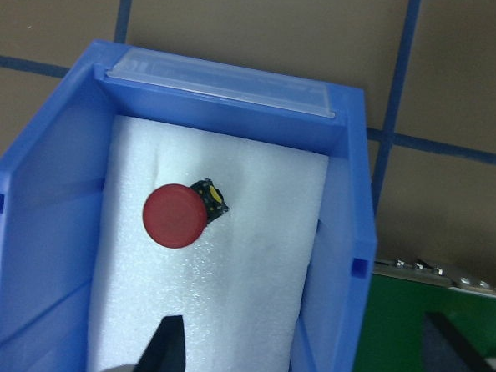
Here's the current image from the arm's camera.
Operator: The bin seen at (x=53, y=168) is fixed in place; which horizontal direction should the red button be shifted to reach it?
Robot: left
Operator: Which vertical direction in the frame moves the gripper toward the bin seen at (x=53, y=168)?
Robot: up
Operator: As seen in this image, should the gripper go down or up to get clear of the red button?
Robot: down
